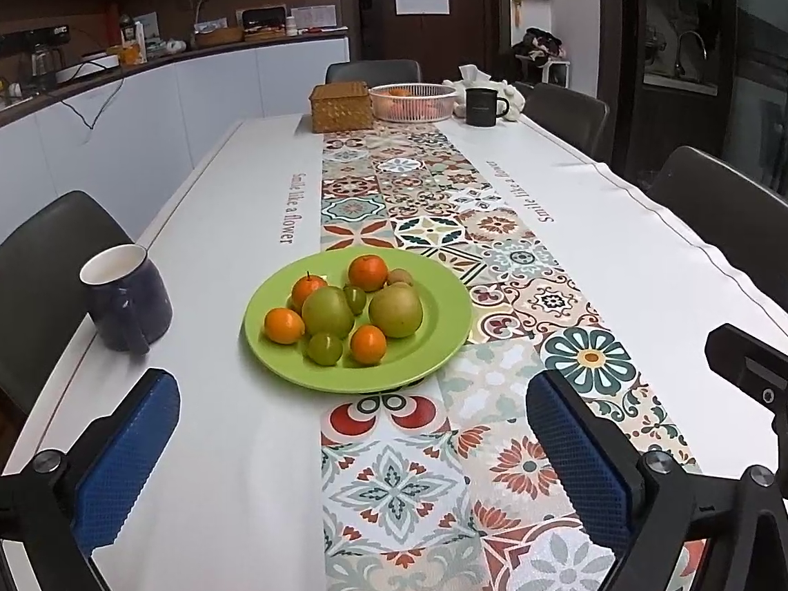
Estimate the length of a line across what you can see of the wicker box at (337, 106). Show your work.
Actual size ≈ 15.2 cm
Opposite edges: (311, 109), (370, 104)
Size in pixels = √((370 − 311)² + (109 − 104)²) = 59 px
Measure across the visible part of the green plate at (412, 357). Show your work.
Actual size ≈ 21.5 cm
Opposite edges: (244, 320), (470, 320)
Size in pixels = 470 − 244 = 226 px
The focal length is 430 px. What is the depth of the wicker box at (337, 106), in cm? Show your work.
Depth = focal length × actual size / size in pixels = 430 × 15.2 / 59 = 110.8 cm
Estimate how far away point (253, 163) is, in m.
0.89
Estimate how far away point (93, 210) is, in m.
0.59
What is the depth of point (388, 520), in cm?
23.8
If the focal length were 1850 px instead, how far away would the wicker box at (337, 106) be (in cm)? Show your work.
Depth = focal length × actual size / size in pixels = 1850 × 15.2 / 59 = 476.6 cm
